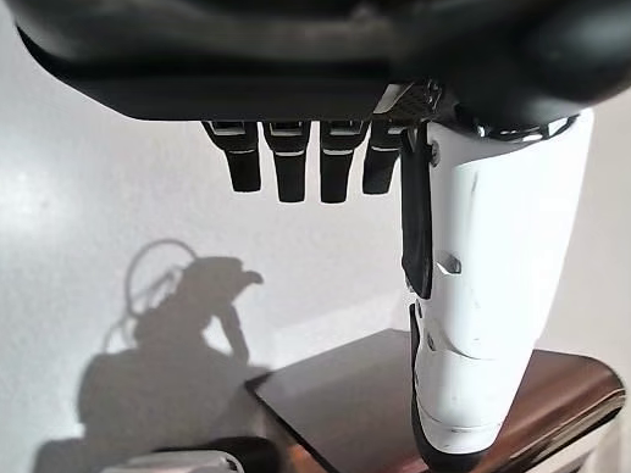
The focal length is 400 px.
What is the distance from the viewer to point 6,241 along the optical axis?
1.709ft

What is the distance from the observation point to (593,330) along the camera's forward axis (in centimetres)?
81.6

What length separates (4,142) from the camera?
1.796 feet

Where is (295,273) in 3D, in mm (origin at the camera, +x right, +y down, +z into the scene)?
(-32, 60, 638)

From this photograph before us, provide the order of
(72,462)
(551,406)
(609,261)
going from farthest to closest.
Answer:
(609,261) > (72,462) > (551,406)

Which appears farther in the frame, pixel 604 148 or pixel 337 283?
pixel 604 148

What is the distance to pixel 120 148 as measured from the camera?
59.6 cm

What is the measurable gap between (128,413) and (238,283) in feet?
0.713

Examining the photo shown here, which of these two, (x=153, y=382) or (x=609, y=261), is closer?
(x=153, y=382)

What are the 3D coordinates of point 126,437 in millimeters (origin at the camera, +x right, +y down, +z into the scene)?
(-241, 255, 515)

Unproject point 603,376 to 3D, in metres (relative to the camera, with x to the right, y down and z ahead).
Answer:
(0.239, 0.116, 0.333)

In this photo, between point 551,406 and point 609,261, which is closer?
point 551,406

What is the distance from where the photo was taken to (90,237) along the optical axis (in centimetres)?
55.4

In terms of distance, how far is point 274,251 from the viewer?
635 mm

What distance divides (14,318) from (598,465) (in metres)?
0.993

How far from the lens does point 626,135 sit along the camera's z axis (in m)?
1.001

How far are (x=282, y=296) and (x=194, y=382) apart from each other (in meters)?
0.170

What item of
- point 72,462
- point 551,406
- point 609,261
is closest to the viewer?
point 551,406

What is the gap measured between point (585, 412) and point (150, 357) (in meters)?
0.490

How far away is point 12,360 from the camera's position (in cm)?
49.5

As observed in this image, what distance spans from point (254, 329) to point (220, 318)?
2.08 inches

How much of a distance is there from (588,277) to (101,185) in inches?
37.05

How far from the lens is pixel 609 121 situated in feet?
3.260
